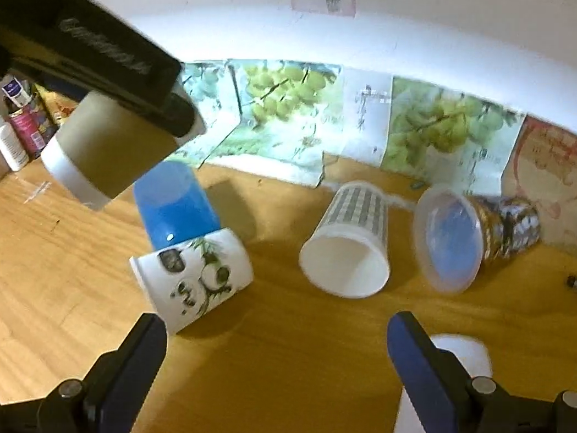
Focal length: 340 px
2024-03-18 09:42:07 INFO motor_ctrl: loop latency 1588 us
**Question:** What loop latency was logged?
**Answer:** The logged loop latency was 1588 us.

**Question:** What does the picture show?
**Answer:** Several cups lie on a wooden surface in front of a gripper, with pictures of green grapes along the back.

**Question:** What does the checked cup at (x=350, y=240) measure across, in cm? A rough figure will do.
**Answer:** 6 cm

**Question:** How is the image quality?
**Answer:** The image is bright but somewhat soft and grainy.

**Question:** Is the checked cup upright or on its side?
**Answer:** On its side

